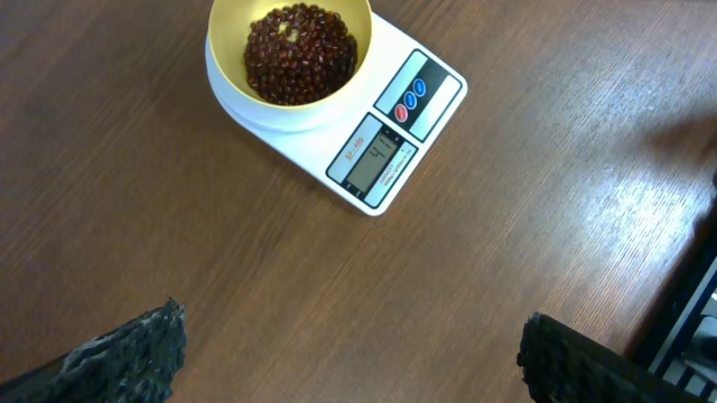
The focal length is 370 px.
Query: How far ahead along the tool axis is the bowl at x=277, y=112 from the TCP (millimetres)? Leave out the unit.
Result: 199
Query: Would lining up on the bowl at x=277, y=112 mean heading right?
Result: Nope.
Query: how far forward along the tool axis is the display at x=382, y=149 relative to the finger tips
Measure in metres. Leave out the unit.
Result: 0.237
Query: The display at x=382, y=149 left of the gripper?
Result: Nope.
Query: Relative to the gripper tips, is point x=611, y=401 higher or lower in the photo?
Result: Lower.
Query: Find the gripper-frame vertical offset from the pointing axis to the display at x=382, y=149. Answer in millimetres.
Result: down: 27
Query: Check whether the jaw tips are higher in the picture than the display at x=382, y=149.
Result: Nope.
